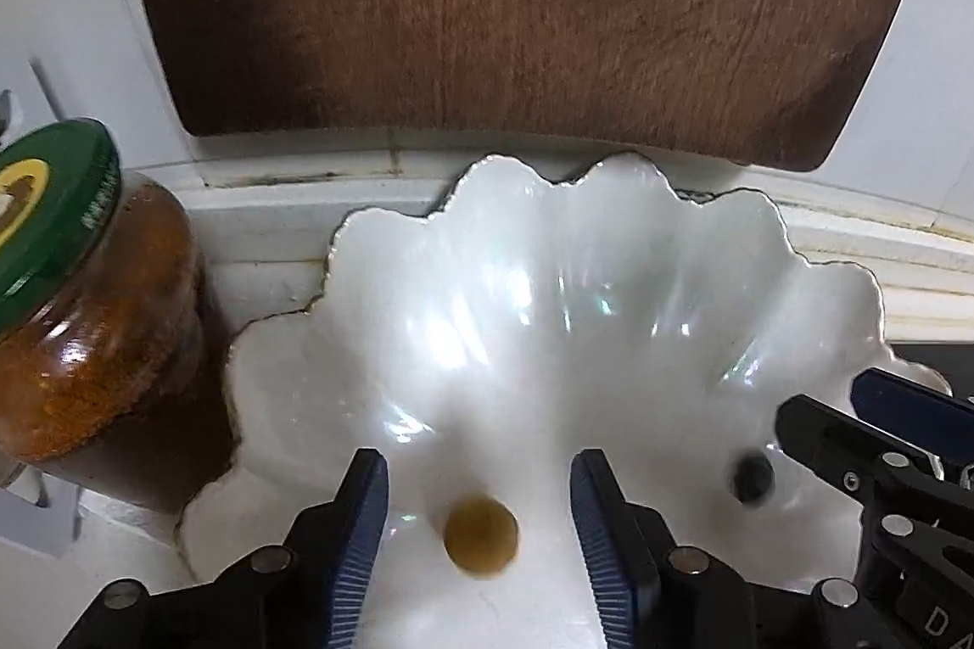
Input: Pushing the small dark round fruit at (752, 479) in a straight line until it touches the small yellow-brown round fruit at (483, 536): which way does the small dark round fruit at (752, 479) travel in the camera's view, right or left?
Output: left
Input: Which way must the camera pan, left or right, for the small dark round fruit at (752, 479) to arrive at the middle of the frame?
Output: right
